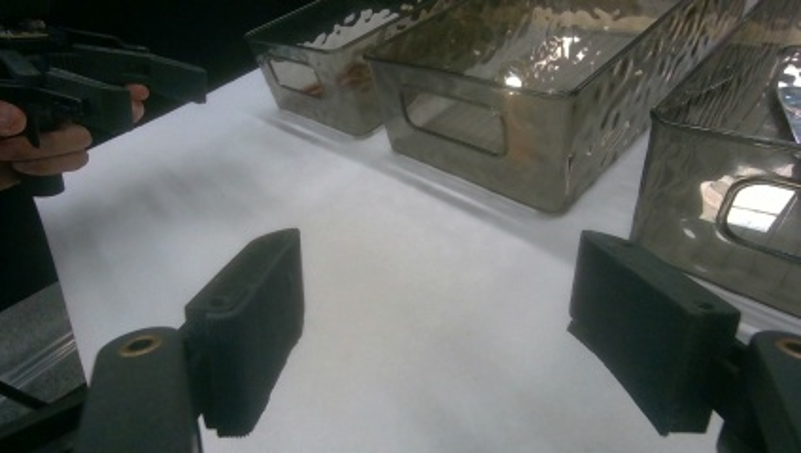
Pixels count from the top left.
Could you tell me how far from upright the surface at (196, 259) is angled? 90 degrees
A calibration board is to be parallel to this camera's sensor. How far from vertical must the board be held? 41 degrees
